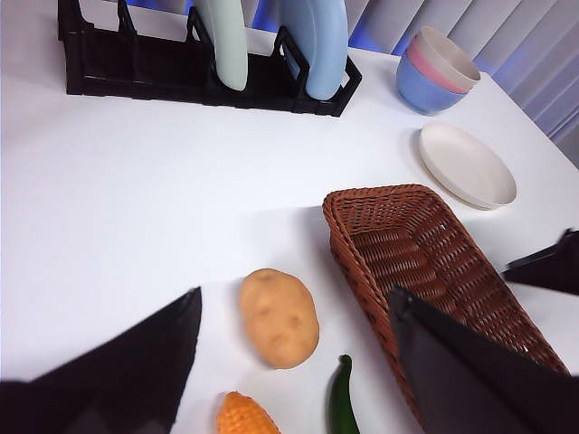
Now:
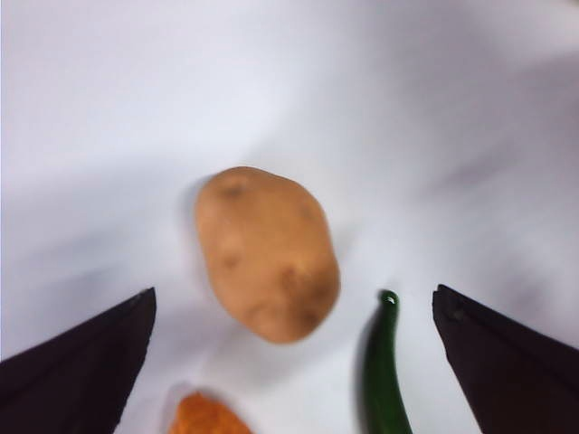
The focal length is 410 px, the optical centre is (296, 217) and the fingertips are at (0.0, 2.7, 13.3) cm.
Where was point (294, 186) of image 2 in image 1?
[297, 279]
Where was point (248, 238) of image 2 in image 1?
[274, 299]
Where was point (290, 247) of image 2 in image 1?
[296, 306]
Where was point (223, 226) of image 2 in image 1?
[260, 294]
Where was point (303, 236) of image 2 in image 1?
[303, 303]
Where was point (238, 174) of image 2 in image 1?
[267, 271]
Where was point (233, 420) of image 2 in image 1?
[256, 406]
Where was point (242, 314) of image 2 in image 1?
[268, 341]
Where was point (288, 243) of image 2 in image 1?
[295, 304]
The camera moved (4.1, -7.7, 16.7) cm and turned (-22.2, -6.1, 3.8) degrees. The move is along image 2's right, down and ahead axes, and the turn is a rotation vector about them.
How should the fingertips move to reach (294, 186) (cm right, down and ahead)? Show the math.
In image 1: (297, 279)
Lens distortion: small
Corrected for the turn = (297, 279) rotated by (22.2, 6.1, -3.8) degrees = (341, 116)
Shift in y = 116 - 186 = -70 px
Pixels from centre = 116 - 217 = -101 px
Depth = (focal length * move down - pixels from centre * move ahead) / shift = (410 * (-7.7) - (-101) * 16.7) / (-70) = (-3157 - (-1686.7)) / (-70) = -1470.3 / (-70) = 21.0 cm
Right of the camera = (x - centre x) * depth / focal length = (294 - 296) * 21.0 / 410 = -0.1 cm
Down from the camera = (y - centre y) * depth / focal length = (186 - 217) * 21.0 / 410 = -1.6 cm
From the fingertips = (right, down, depth) - fingertips = (-0.1, -1.6, 21.0) - (0.0, 2.7, 13.3) = (-0.1, -4.3, 7.7) cm
Between the fingers? no
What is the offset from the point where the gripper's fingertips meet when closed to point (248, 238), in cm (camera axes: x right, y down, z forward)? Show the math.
In image 1: (274, 299)
Lens distortion: small
Corrected for the turn = (274, 299) rotated by (22.2, 6.1, -3.8) degrees = (318, 138)
Shift in y = 138 - 238 = -100 px
Pixels from centre = 138 - 217 = -79 px
Depth = (focal length * move down - pixels from centre * move ahead) / shift = (410 * (-7.7) - (-79) * 16.7) / (-100) = (-3157 - (-1319.3)) / (-100) = -1837.7 / (-100) = 18.4 cm
Right of the camera = (x - centre x) * depth / focal length = (248 - 296) * 18.4 / 410 = -2.2 cm
Down from the camera = (y - centre y) * depth / focal length = (238 - 217) * 18.4 / 410 = 0.9 cm
From the fingertips = (right, down, depth) - fingertips = (-2.2, 0.9, 18.4) - (0.0, 2.7, 13.3) = (-2.2, -1.8, 5.1) cm
Between the fingers? no
